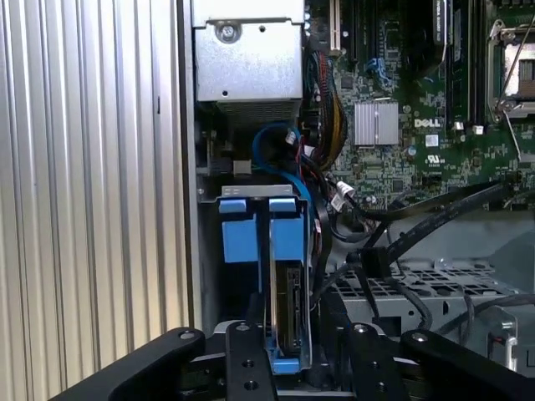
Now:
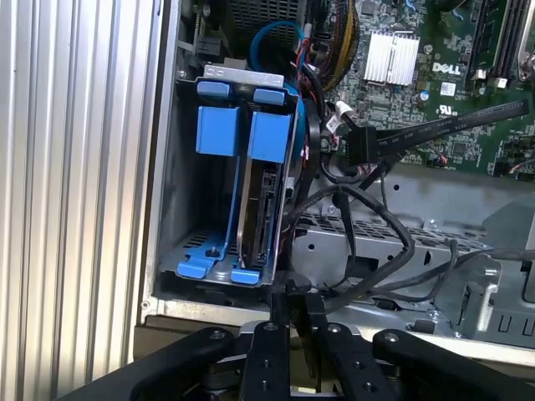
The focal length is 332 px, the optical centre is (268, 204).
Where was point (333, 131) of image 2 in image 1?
[338, 209]
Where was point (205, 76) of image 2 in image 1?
[223, 196]
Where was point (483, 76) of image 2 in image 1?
[461, 127]
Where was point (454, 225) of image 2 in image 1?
[462, 260]
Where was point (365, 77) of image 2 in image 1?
[356, 142]
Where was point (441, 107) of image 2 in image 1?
[429, 157]
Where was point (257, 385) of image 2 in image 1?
on the gripper
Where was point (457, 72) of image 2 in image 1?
[437, 124]
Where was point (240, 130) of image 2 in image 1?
[260, 234]
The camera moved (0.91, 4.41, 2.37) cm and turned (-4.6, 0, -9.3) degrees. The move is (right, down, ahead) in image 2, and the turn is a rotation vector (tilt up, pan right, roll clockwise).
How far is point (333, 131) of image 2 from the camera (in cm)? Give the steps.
In image 1: (338, 209)
Lens distortion: small
Corrected for the turn = (338, 209) rotated by (4.6, 0, 9.3) degrees = (338, 194)
Parallax in y = 194 - 131 = 63 px
Pixels from centre = 194 - 204 = -10 px
Depth = (focal length * move down - pixels from centre * move ahead) / parallax = (332 * 4.41 - (-10) * 2.37) / 63 = (1464.12 - (-23.7)) / 63 = 1487.82 / 63 = 23.6 cm
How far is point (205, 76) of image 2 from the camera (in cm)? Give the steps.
In image 1: (223, 196)
Lens distortion: small
Corrected for the turn = (223, 196) rotated by (4.6, 0, 9.3) degrees = (227, 162)
Parallax in y = 162 - 76 = 86 px
Pixels from centre = 162 - 204 = -42 px
Depth = (focal length * move down - pixels from centre * move ahead) / parallax = (332 * 4.41 - (-42) * 2.37) / 86 = (1464.12 - (-99.54)) / 86 = 1563.66 / 86 = 18.2 cm
